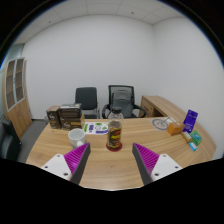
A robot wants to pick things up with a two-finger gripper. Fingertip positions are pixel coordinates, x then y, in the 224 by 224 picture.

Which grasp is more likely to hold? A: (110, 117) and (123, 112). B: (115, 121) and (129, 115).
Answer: A

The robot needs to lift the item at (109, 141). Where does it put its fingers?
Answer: [[106, 114], [126, 114]]

